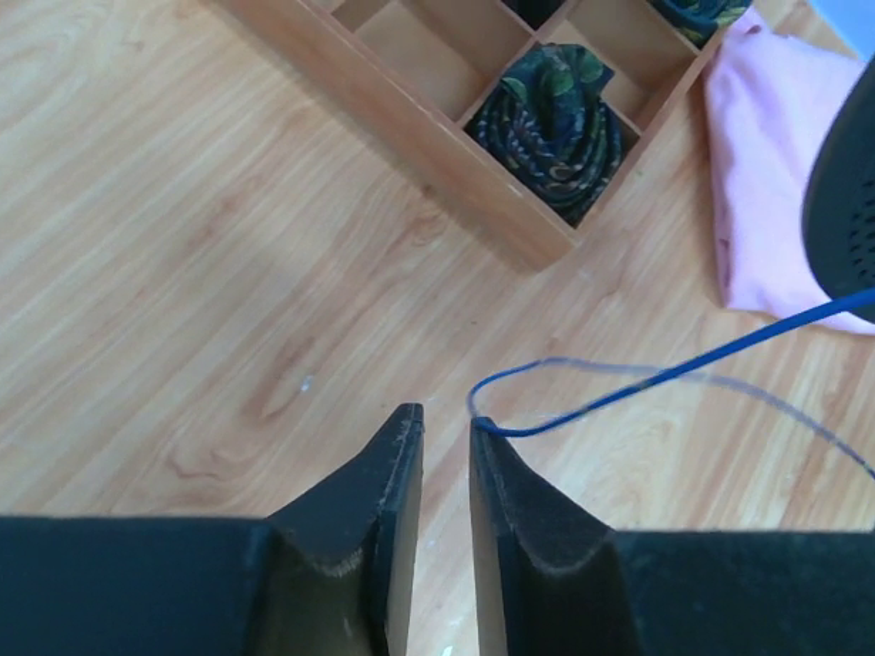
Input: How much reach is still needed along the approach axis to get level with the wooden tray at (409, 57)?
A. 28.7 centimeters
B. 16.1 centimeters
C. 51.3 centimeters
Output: A. 28.7 centimeters
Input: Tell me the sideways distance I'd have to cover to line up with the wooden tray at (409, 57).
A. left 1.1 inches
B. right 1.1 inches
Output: A. left 1.1 inches
